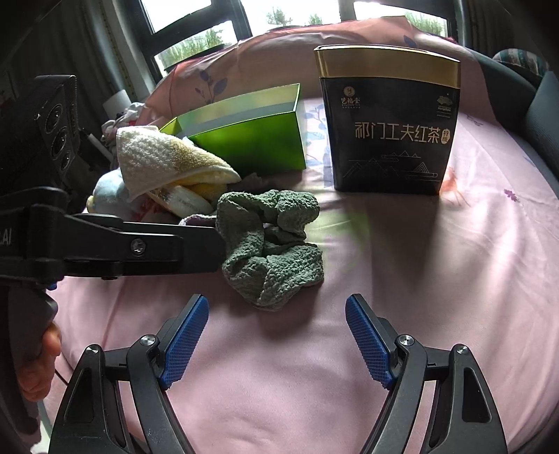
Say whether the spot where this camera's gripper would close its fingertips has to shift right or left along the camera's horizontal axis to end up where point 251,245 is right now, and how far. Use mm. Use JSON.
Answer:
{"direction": "left", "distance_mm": 19}

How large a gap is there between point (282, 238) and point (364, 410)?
13.1cm

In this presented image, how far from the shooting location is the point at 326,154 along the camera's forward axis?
26.3cm

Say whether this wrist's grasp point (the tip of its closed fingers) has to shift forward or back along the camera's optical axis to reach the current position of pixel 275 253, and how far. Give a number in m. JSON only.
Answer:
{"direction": "forward", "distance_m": 0.024}

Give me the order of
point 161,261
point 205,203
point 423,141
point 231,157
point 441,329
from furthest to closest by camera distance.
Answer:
1. point 231,157
2. point 205,203
3. point 423,141
4. point 441,329
5. point 161,261

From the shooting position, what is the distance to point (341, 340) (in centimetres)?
12.4

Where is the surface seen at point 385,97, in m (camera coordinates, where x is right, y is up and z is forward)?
(0.083, 0.109, 0.125)

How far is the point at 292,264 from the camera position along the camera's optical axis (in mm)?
139

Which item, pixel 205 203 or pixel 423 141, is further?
pixel 205 203

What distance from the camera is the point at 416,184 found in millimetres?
180

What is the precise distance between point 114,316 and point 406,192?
336 mm

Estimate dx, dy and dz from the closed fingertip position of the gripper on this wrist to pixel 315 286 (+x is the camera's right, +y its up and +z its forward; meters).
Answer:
(0.026, 0.002, 0.023)

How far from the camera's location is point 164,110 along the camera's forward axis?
555 mm

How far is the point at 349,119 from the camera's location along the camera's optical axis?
150 millimetres

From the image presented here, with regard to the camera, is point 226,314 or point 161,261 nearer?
point 161,261

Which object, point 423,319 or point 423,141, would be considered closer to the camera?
point 423,319

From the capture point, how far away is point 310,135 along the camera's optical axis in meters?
0.307

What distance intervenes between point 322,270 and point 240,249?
0.199 feet

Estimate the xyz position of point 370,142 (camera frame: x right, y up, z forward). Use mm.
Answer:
(81, 84, 161)

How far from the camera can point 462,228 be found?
0.484 feet

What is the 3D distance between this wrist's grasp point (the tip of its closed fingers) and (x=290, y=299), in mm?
24

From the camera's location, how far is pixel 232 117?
1.210 feet

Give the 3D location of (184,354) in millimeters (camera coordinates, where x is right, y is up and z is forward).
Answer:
(-41, -51, 79)

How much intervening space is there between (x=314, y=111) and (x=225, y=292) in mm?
376

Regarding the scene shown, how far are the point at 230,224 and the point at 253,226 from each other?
0.018 m

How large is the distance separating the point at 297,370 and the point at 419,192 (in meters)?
0.200

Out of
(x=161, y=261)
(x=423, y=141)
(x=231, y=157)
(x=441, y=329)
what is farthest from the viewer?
(x=231, y=157)
